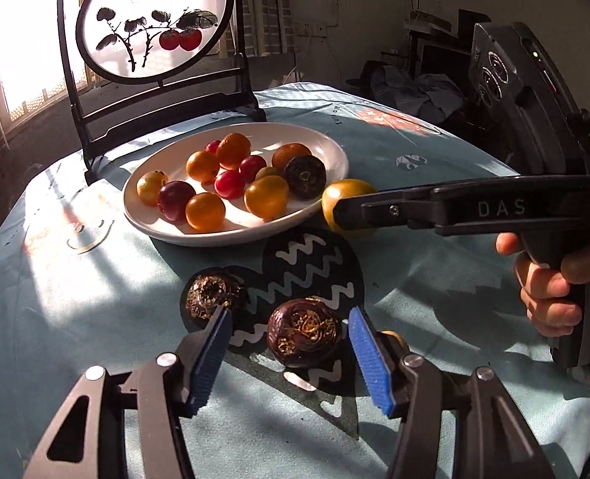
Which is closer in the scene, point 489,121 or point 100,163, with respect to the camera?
point 100,163

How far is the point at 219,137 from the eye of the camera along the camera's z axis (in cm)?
35.7

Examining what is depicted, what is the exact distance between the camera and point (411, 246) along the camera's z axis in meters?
0.218

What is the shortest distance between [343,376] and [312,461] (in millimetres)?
58

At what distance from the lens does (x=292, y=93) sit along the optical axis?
0.612m

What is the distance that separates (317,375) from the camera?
14.3 centimetres

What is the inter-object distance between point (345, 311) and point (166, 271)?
0.495 feet

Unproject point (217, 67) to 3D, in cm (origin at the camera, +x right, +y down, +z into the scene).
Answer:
(-32.4, -73.7, 88.9)

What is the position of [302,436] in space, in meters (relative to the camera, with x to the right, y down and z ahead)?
(0.005, 0.110, 0.114)

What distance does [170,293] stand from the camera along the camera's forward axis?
18.5 centimetres

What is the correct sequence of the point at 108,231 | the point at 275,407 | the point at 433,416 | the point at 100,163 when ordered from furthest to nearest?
the point at 100,163 → the point at 108,231 → the point at 275,407 → the point at 433,416

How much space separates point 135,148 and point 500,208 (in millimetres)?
551

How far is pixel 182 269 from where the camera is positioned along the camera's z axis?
7.96 inches

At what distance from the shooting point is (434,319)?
0.166 meters

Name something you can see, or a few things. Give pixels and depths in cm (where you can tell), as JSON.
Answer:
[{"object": "framed round painted screen", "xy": [155, 29]}, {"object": "dark brown fruit", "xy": [305, 333], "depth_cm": 14.1}]

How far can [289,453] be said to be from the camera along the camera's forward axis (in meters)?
0.106

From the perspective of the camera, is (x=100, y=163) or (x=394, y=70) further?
(x=394, y=70)

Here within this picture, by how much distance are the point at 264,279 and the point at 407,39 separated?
69.93 inches
